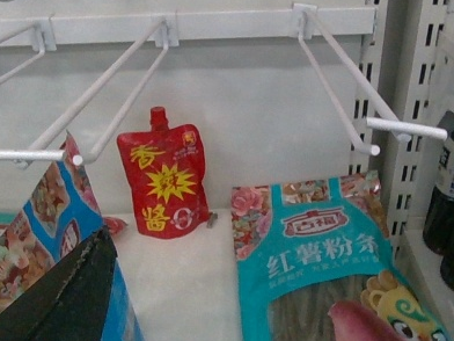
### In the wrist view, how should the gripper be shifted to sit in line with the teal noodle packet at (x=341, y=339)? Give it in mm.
right 64; down 286

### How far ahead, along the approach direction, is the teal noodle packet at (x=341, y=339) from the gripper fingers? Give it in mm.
190

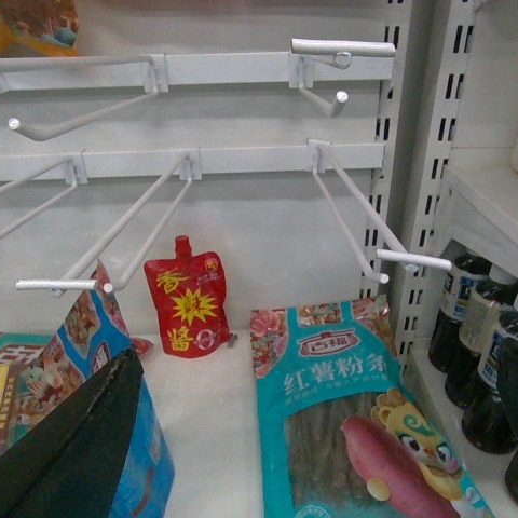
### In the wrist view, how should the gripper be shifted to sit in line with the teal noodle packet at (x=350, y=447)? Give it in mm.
right 63; down 287

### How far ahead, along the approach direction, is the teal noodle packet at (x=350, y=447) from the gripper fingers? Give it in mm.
195

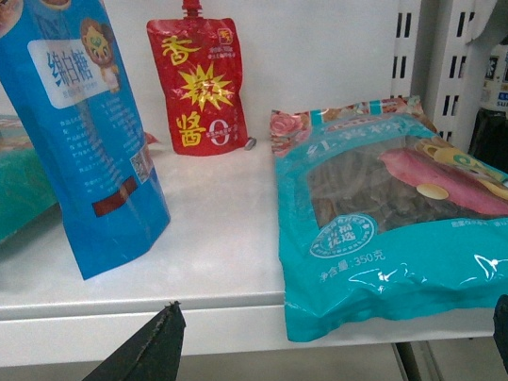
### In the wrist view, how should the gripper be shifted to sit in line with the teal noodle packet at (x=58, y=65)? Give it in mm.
left 137; up 47

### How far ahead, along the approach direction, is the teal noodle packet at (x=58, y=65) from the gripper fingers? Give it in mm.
145

